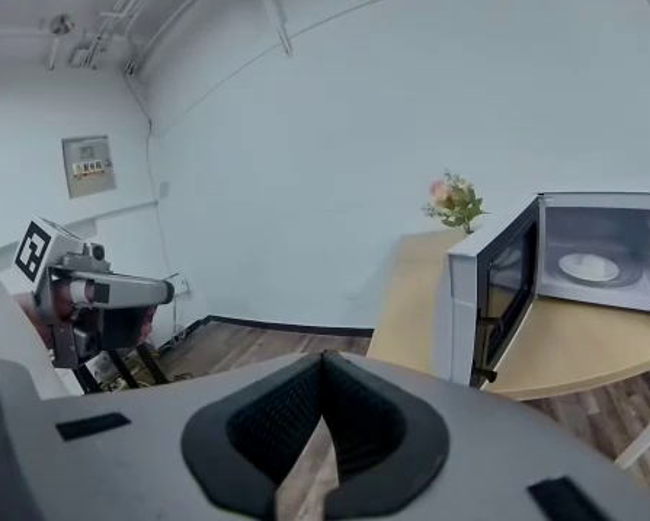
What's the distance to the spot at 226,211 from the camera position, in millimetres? 1627 millimetres.
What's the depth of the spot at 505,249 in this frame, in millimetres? 222 millimetres.
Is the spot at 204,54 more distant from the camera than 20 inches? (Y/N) Y.
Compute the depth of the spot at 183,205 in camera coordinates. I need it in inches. 71.8 inches.
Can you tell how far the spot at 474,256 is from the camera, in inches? 6.9 inches.
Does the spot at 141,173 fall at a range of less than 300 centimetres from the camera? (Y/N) Y.
